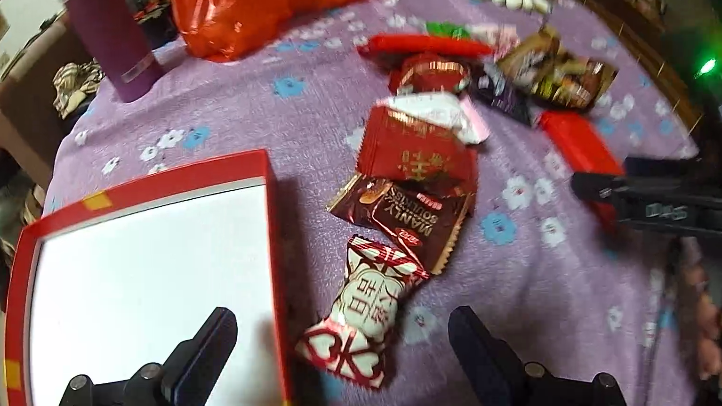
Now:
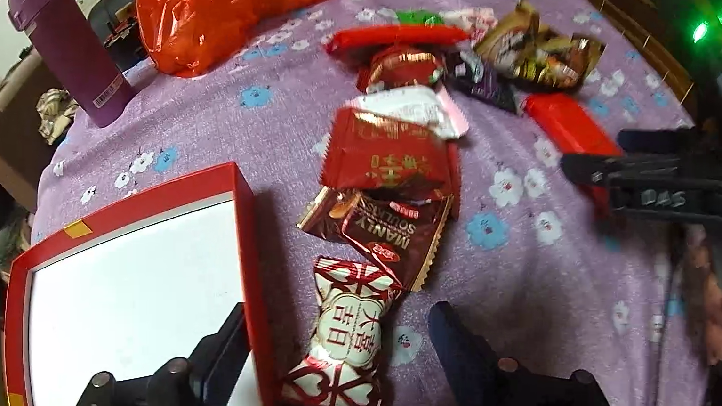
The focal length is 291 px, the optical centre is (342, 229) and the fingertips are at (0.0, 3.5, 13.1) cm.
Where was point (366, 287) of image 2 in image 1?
[391, 268]
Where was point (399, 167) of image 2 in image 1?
[426, 163]
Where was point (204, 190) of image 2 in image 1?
[234, 173]
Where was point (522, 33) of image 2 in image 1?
[543, 53]
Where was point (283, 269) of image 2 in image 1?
[310, 248]
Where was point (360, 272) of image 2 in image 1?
[388, 254]
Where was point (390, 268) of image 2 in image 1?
[414, 252]
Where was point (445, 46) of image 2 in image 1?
[471, 59]
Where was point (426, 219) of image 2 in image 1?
[447, 212]
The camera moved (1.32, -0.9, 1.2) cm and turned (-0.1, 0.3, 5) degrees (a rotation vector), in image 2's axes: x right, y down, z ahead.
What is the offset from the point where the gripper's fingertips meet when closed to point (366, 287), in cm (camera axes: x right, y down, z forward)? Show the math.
Same point in image 1: (391, 268)
Lens distortion: small
Without the rotation = (391, 268) rotated by (0.1, -0.3, -5) degrees = (393, 263)
Parallax in x = 393 - 366 = 27 px
Pixels from centre = 393 - 342 = 51 px
Depth = (focal length * move right - pixels from centre * move ahead) / parallax = (291 * 1.32 - 51 * 1.2) / 27 = (384.12 - 61.2) / 27 = 322.92 / 27 = 12.0 cm
Right of the camera = (x - centre x) * depth / focal length = (366 - 342) * 12.0 / 291 = 1.0 cm
Down from the camera = (y - centre y) * depth / focal length = (287 - 229) * 12.0 / 291 = 2.4 cm
From the fingertips = (right, down, depth) - fingertips = (1.0, 2.4, 12.0) - (0.0, 3.5, 13.1) = (1.0, -1.1, -1.1) cm
Between the fingers? maybe
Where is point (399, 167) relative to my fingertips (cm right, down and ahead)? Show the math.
Same point in image 1: (426, 163)
Lens distortion: too large to triangulate
Depth: about 13.1 cm
Right of the camera: about 2.7 cm
Down from the camera: about -2.9 cm
From the fingertips = (right, down, depth) - fingertips = (2.7, -2.9, 13.1) - (0.0, 3.5, 13.1) = (2.7, -6.4, 0.0) cm
Between the fingers? no
